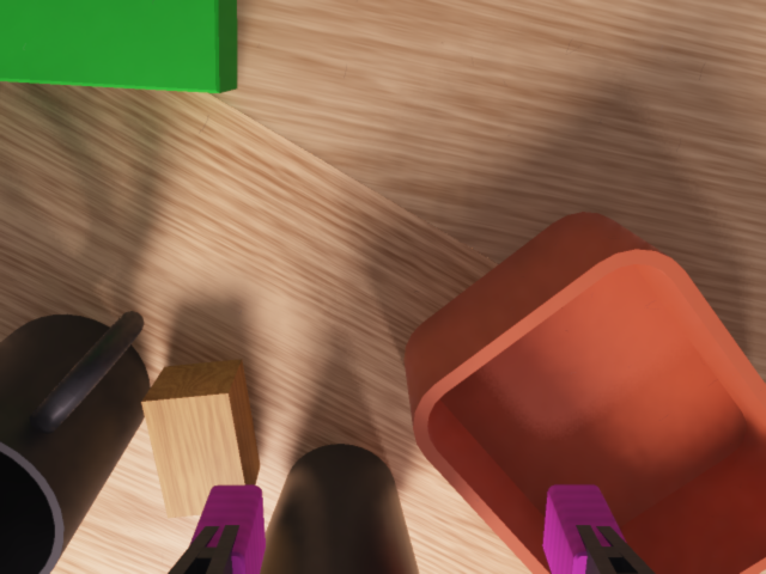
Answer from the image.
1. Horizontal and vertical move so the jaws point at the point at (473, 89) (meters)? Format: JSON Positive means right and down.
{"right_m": 0.035, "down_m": -0.078}
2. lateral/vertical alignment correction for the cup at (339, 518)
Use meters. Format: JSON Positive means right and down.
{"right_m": -0.022, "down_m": 0.085}
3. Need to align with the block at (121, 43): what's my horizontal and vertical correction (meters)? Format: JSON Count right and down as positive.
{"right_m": -0.098, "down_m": -0.096}
